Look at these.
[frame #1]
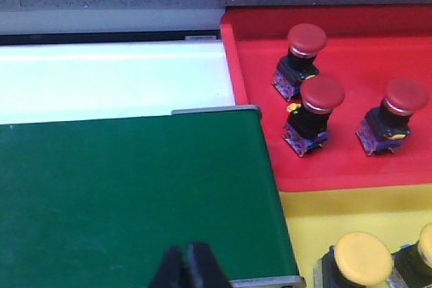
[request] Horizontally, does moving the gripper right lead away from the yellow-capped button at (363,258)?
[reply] No
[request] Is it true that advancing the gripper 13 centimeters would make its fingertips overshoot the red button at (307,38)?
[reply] No
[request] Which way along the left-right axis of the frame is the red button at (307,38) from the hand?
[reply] right
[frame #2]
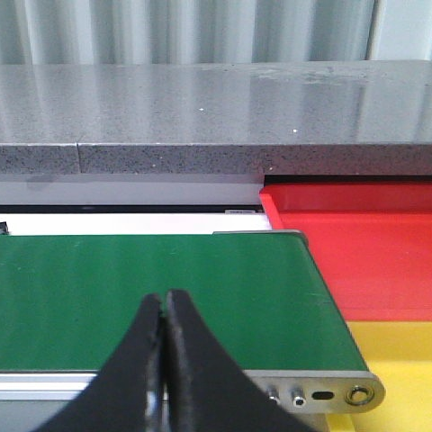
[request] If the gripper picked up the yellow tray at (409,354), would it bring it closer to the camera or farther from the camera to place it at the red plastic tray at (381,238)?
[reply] farther
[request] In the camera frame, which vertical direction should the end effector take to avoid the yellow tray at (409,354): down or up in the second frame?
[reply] up
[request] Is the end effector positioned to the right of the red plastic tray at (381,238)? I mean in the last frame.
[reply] No
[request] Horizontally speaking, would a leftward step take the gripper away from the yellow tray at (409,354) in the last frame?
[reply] Yes
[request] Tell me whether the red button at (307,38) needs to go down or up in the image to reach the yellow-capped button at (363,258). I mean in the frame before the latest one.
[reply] down
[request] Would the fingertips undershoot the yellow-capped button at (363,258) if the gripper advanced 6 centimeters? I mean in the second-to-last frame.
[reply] Yes
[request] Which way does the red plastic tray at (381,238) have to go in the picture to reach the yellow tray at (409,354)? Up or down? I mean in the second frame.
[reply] down
